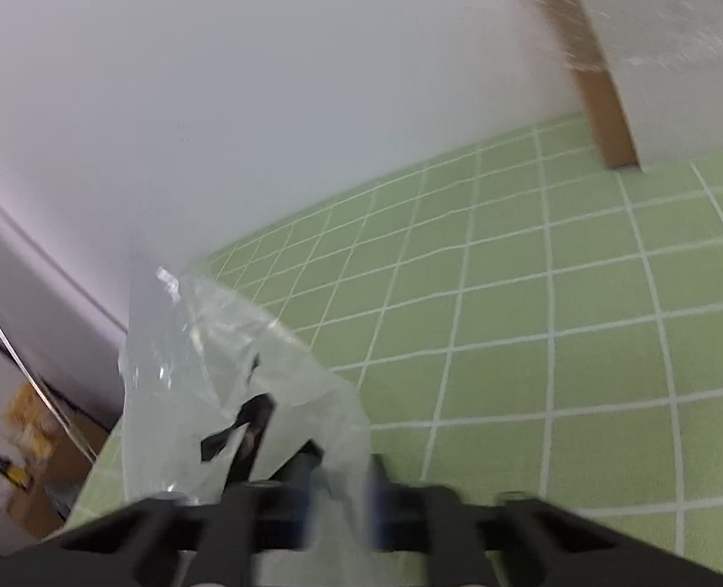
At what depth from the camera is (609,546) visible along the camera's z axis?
0.193 ft

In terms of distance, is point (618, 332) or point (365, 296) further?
point (365, 296)

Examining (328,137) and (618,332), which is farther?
(328,137)

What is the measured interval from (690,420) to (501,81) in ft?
0.92

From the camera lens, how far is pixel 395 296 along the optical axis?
0.26 metres

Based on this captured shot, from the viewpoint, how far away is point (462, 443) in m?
0.17

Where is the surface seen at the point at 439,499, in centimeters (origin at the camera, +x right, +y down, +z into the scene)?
(1.6, 4.1, 8.3)

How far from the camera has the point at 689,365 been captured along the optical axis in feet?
0.43

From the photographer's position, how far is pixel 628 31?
157 millimetres

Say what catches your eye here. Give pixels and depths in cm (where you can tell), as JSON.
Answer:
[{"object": "cloth", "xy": [583, 343], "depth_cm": 16.7}, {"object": "bag", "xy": [233, 380]}]

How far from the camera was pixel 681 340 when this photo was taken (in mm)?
141

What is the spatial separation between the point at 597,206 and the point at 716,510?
170 mm

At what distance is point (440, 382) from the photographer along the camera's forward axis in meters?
0.20

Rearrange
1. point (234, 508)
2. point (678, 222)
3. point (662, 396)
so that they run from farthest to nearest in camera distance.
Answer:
point (678, 222), point (662, 396), point (234, 508)

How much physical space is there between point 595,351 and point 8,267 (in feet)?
3.23

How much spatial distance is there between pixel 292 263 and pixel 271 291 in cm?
3.2

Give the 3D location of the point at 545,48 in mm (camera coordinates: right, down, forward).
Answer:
(136, -187, 278)

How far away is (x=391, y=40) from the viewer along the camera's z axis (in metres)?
0.31
